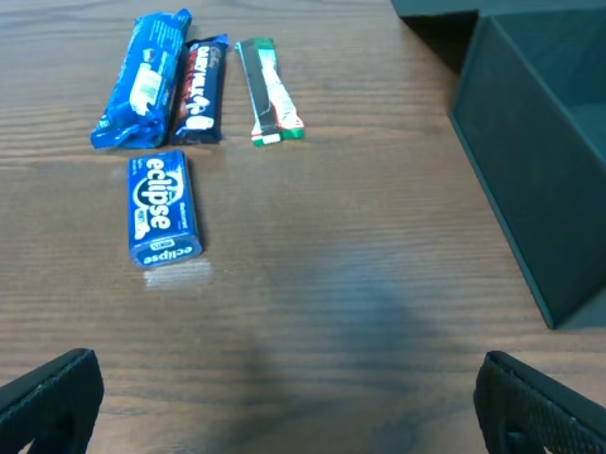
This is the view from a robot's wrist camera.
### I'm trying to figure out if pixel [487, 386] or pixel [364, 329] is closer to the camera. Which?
pixel [487, 386]

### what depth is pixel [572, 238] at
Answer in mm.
199

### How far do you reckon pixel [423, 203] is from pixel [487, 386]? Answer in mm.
190

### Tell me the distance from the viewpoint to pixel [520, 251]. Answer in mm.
243

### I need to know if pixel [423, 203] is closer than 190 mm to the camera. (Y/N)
N

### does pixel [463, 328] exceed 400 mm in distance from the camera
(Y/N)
N

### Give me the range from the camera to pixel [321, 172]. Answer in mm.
290

